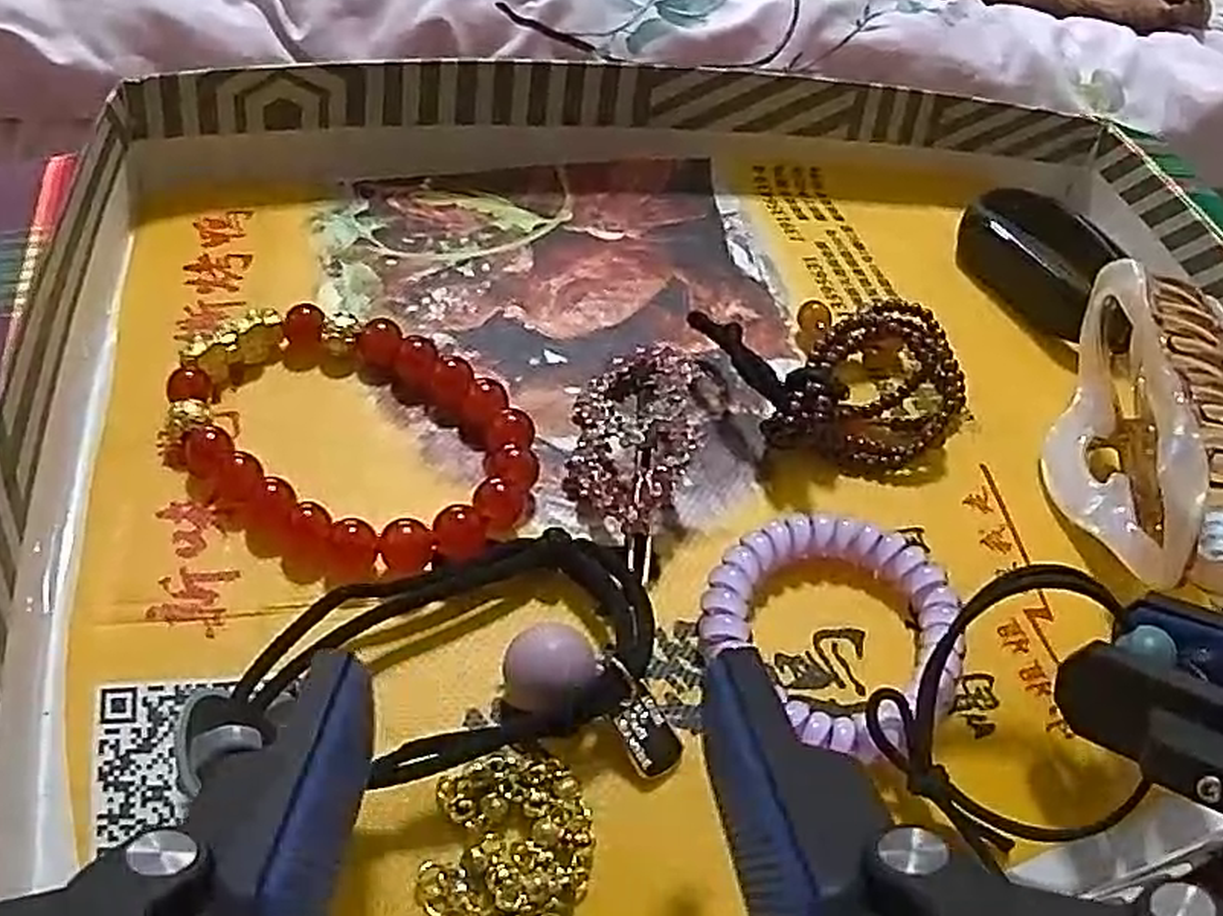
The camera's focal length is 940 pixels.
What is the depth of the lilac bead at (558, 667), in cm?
14.4
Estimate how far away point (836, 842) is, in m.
0.08
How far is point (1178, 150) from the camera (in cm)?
63.2
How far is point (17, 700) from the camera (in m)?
0.13
